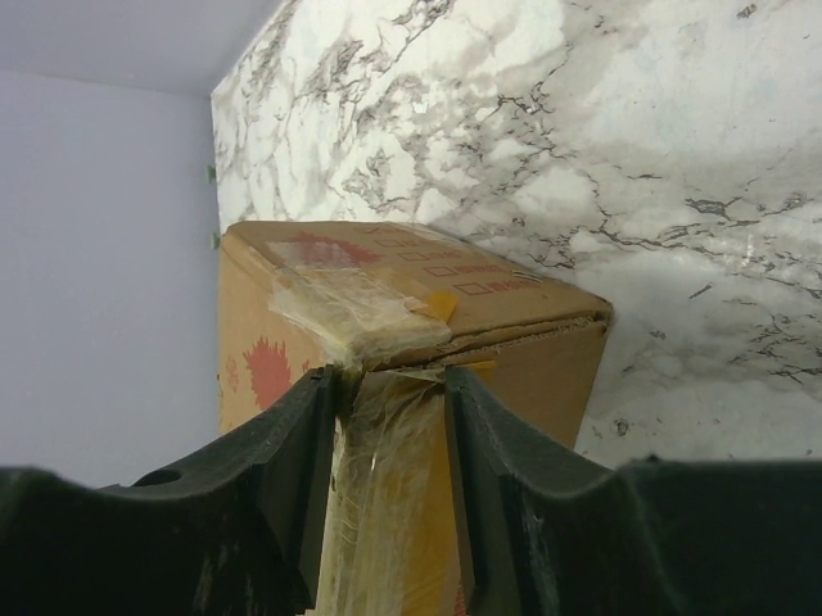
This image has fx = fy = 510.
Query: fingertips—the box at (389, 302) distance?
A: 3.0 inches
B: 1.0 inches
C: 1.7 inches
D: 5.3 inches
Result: B: 1.0 inches
